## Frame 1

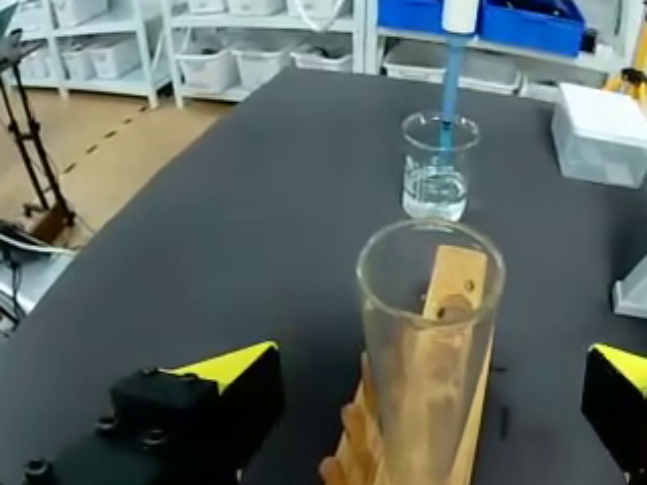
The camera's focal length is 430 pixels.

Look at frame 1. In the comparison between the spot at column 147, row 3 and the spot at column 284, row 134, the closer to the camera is the spot at column 284, row 134.
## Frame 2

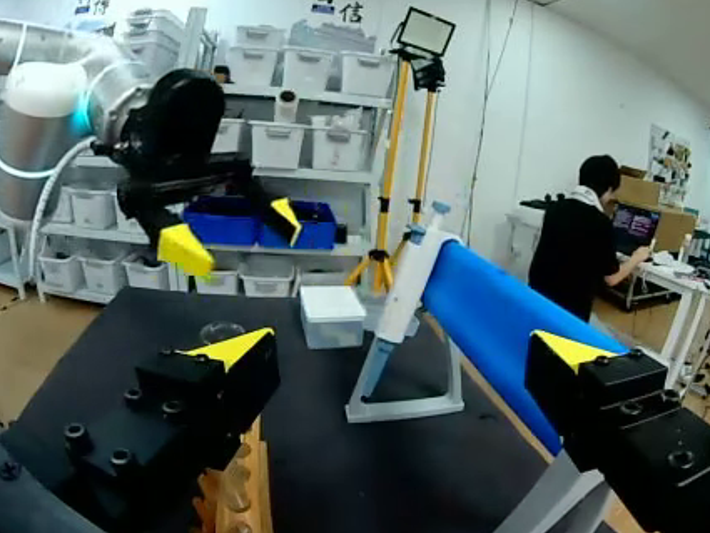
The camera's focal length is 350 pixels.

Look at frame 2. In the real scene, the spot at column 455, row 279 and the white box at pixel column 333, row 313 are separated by 348mm, point to point.
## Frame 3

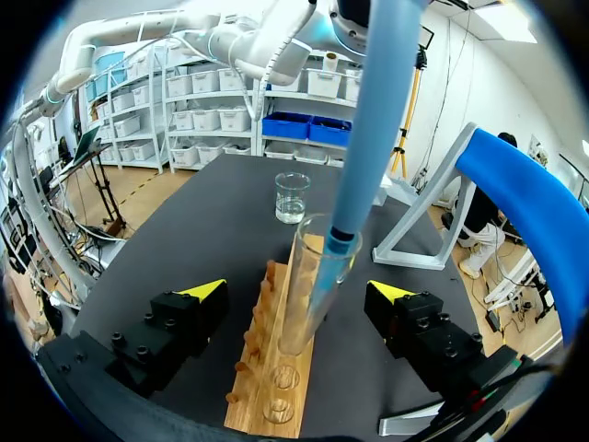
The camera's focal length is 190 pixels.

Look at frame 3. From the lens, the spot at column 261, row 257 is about 308mm away.
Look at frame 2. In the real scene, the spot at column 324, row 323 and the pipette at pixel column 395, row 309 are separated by 280mm, point to point.
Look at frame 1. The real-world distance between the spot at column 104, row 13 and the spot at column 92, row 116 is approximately 843mm.
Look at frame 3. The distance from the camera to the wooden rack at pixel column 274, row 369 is 111mm.
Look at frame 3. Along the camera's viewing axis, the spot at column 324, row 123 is 1899mm out.
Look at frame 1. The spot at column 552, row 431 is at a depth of 219mm.
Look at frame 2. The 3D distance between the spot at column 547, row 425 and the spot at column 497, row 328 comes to 81mm.
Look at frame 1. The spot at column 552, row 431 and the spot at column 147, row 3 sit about 3100mm from each other.
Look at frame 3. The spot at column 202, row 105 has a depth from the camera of 1994mm.
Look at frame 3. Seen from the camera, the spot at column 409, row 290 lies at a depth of 269mm.
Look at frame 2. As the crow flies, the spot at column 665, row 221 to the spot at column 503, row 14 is 2275mm.
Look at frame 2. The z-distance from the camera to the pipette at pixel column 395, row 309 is 338mm.
